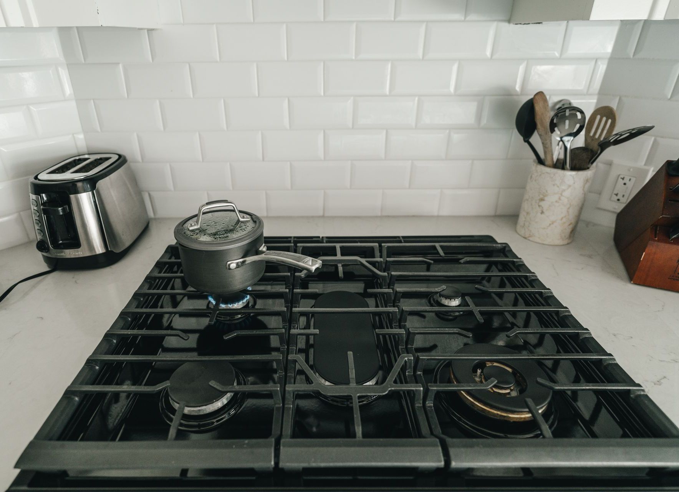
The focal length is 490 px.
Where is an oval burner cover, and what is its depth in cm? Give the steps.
Pixel: (344, 339)
Opposite edges: (337, 291), (348, 383)
Span in the image = √((348 − 337)² + (383 − 291)²) = 93 px
True span ≈ 13.9 cm
Distance from the camera = focal length × true span ÷ span in the image = 490 × 13.9 ÷ 93 = 73.2 cm
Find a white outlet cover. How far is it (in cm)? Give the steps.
Pixel: (612, 180)
Opposite edges: (597, 207), (645, 166)
Span in the image = √((645 − 597)² + (207 − 166)²) = 63 px
True span ≈ 13.9 cm
Distance from the camera = focal length × true span ÷ span in the image = 490 × 13.9 ÷ 63 = 108.1 cm
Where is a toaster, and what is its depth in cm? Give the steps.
Pixel: (87, 210)
Opposite edges: (46, 262), (126, 159)
Span in the image = √((126 − 46)² + (262 − 159)²) = 130 px
True span ≈ 24.5 cm
Distance from the camera = focal length × true span ÷ span in the image = 490 × 24.5 ÷ 130 = 92.3 cm
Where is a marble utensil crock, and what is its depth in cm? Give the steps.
Pixel: (553, 204)
Opposite edges: (534, 240), (570, 170)
Span in the image = √((570 − 534)² + (240 − 170)²) = 79 px
True span ≈ 16.5 cm
Distance from the camera = focal length × true span ÷ span in the image = 490 × 16.5 ÷ 79 = 102.3 cm
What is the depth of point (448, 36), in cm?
100.6
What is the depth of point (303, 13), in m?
0.978
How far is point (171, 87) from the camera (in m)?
1.024
